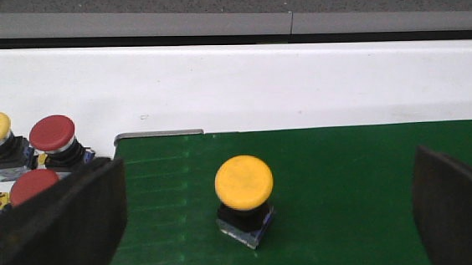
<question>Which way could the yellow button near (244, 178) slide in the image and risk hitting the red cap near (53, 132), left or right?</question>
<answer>left</answer>
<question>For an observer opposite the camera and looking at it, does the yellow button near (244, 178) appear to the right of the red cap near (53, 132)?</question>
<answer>no</answer>
